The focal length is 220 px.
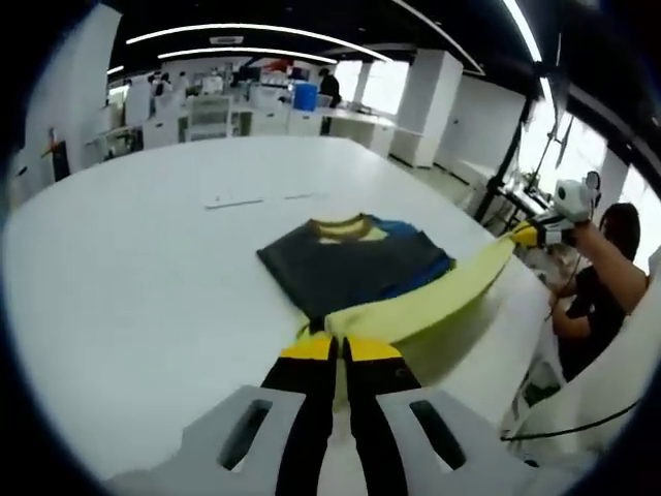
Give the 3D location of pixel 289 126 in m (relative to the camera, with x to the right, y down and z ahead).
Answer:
(-0.539, -1.266, 2.109)

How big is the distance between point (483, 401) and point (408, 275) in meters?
0.239

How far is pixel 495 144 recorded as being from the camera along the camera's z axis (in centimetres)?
330.8

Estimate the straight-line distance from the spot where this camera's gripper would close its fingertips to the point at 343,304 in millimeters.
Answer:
149

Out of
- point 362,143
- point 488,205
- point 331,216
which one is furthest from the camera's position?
point 362,143

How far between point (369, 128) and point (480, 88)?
3133mm

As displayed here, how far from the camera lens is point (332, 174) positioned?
2.088 feet

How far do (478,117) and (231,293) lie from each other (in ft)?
17.050

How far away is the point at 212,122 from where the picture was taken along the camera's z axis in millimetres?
1595

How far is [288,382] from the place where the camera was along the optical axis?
6.6 cm

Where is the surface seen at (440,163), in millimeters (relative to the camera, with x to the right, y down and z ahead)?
(2353, -1844, 4493)

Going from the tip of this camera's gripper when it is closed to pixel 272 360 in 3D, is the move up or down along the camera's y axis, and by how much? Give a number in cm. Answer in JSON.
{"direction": "down", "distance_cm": 7.5}

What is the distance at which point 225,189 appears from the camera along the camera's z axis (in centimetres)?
44.9

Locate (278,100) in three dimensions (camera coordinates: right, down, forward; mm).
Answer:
(-646, -1507, 1911)

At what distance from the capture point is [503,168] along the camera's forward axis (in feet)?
2.105

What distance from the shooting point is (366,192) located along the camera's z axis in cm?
58.2

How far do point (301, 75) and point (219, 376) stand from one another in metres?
5.806

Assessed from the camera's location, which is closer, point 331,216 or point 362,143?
point 331,216

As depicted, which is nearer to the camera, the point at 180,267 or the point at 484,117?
the point at 180,267

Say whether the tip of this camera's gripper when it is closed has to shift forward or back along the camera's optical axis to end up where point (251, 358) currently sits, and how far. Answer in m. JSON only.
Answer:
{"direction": "forward", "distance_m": 0.075}

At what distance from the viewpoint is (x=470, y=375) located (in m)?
0.218

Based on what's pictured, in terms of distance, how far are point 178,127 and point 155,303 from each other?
2106 millimetres

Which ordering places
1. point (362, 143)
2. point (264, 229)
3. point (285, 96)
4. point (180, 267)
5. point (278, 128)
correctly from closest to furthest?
1. point (180, 267)
2. point (264, 229)
3. point (278, 128)
4. point (362, 143)
5. point (285, 96)

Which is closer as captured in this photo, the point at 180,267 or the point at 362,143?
the point at 180,267

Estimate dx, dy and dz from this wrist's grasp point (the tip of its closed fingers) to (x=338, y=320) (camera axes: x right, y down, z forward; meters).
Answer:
(0.002, -0.002, 0.007)

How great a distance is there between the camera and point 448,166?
435.8cm

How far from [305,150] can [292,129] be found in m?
1.671
